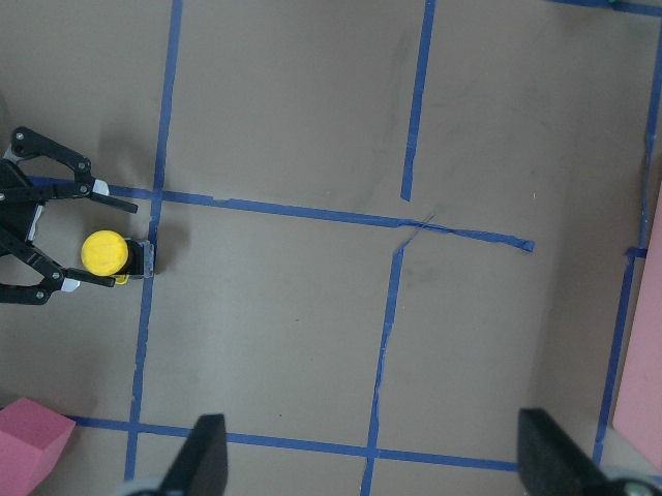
what's the in-plane offset to the button at (104, 252) from the tool tip's line
A: left by 20.5 cm / down by 3.0 cm
B: left by 20.5 cm / up by 3.0 cm
C: right by 20.5 cm / down by 3.0 cm
D: right by 20.5 cm / up by 3.0 cm
B
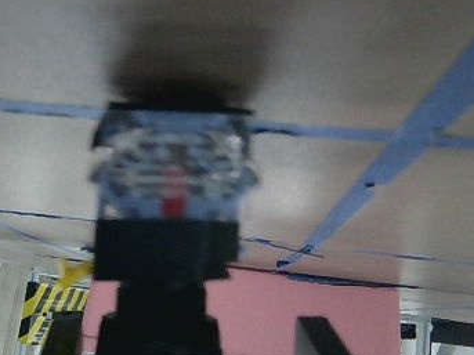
what's the in-plane offset to the button at (166, 268) from the tool tip's line
A: left by 0.6 cm / up by 2.2 cm
B: left by 0.6 cm / down by 2.2 cm
A
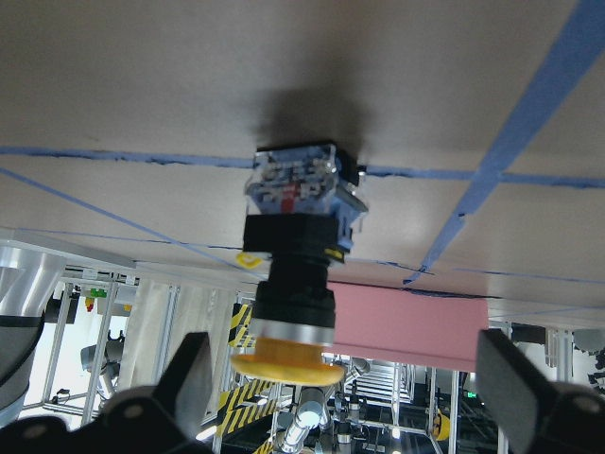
what's the in-plane offset to the button at (294, 274) from the tool tip's line
A: left by 1.7 cm / down by 2.2 cm
B: left by 1.7 cm / up by 2.2 cm
B
